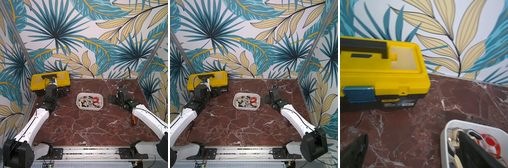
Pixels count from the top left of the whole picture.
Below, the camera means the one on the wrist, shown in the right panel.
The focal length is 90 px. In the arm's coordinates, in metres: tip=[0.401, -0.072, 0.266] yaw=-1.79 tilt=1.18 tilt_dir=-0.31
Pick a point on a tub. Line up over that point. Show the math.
Tub: at (444, 135)
Where the gripper would land: (395, 157)
Gap right in the image: about 0.135 m
Gap up in the image: about 0.048 m
Image right, in the arm's axes = (cos(yaw), sin(yaw)) = (cos(-1.79), sin(-1.79)) = (-0.217, -0.976)
Image up, in the arm's axes = (-sin(yaw), cos(yaw)) = (0.976, -0.217)
Move = gap right * image right + gap up * image up = 0.135 * (-0.217, -0.976) + 0.048 * (0.976, -0.217) = (0.018, -0.142) m
Goal = tip + move = (0.401, -0.072) + (0.018, -0.142) = (0.419, -0.214) m
Distance to move = sqrt(0.018^2 + (-0.142)^2) = 0.143 m
Already lined up (within 0.02 m)? 0.143 >= 0.02, so no
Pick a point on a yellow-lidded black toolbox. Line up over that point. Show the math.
Yellow-lidded black toolbox: at (343, 65)
Where the gripper would land: (395, 157)
Gap right in the image: about -0.145 m
Gap up in the image: about 0.144 m
Image right, in the arm's axes = (cos(yaw), sin(yaw)) = (cos(-1.79), sin(-1.79)) = (-0.217, -0.976)
Image up, in the arm's axes = (-sin(yaw), cos(yaw)) = (0.976, -0.217)
Move = gap right * image right + gap up * image up = -0.145 * (-0.217, -0.976) + 0.144 * (0.976, -0.217) = (0.172, 0.110) m
Goal = tip + move = (0.401, -0.072) + (0.172, 0.110) = (0.573, 0.038) m
Distance to move = sqrt(0.172^2 + 0.110^2) = 0.204 m
Already lined up (within 0.02 m)? 0.204 >= 0.02, so no
